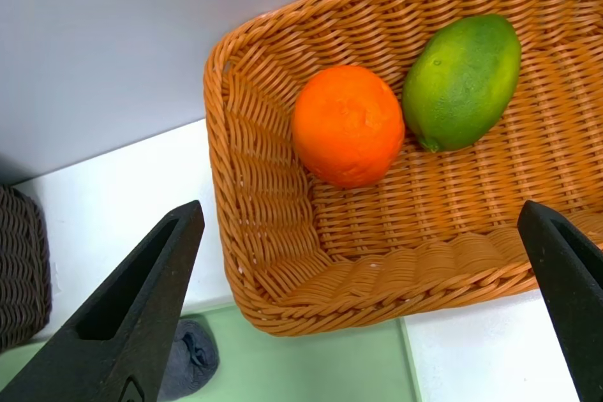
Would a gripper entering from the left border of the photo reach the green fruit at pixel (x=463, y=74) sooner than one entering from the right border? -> No
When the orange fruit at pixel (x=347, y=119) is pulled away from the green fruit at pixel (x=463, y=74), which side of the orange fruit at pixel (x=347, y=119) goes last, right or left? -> Right
